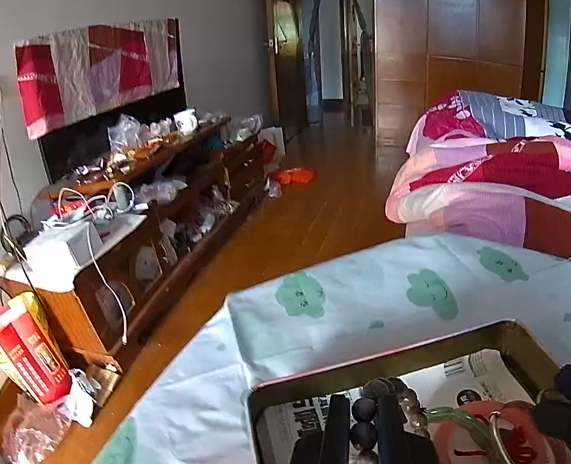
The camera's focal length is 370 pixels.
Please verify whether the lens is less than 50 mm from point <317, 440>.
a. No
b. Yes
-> a. No
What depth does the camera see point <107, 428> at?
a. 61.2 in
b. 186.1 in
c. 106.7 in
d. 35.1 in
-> d. 35.1 in
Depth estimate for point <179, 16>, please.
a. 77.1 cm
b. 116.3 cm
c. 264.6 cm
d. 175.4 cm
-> d. 175.4 cm
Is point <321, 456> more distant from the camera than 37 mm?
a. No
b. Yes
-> b. Yes
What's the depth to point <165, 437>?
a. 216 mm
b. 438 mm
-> a. 216 mm
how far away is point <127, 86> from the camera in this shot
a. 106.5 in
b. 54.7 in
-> b. 54.7 in
